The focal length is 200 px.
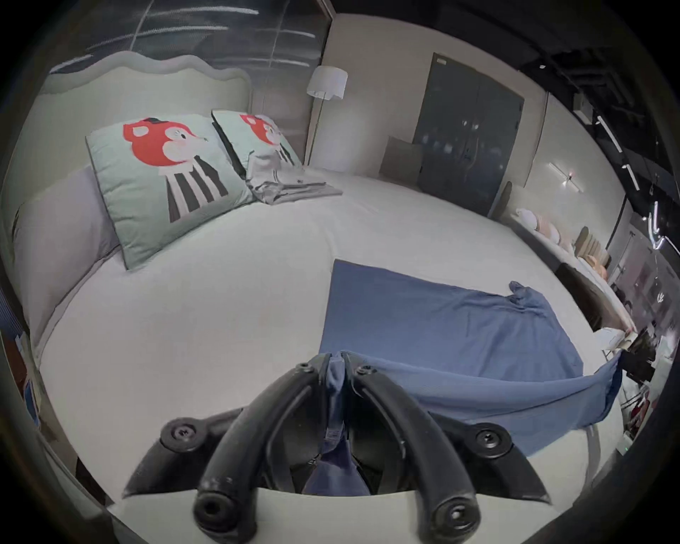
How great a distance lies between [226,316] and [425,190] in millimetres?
2881

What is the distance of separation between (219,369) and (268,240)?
0.279 meters

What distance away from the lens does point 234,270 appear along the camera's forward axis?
312 millimetres

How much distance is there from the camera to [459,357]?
0.243 meters

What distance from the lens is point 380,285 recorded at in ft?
1.115

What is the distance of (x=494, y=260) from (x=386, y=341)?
0.563 metres

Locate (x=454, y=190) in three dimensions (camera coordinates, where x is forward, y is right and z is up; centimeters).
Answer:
(240.5, 160.1, 114.1)

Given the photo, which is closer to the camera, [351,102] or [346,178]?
[346,178]

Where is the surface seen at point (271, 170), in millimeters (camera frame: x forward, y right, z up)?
(664, -256, 376)

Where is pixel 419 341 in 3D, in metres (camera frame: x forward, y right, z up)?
(0.260, 0.112, -0.099)

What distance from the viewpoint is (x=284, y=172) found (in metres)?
0.718

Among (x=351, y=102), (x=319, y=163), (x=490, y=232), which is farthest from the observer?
(x=319, y=163)

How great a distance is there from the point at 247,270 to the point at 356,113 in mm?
2665

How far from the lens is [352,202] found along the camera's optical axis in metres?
0.684

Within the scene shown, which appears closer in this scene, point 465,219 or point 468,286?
point 468,286

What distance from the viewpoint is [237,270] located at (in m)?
0.312

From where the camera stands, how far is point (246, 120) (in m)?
0.617

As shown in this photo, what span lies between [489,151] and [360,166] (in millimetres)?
1876

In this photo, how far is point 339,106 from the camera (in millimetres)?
2010

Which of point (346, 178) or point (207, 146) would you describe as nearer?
point (207, 146)

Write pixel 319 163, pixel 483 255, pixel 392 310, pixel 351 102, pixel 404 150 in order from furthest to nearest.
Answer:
pixel 319 163 → pixel 351 102 → pixel 404 150 → pixel 483 255 → pixel 392 310

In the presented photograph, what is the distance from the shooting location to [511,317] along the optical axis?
0.326 m

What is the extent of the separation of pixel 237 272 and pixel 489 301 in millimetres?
501
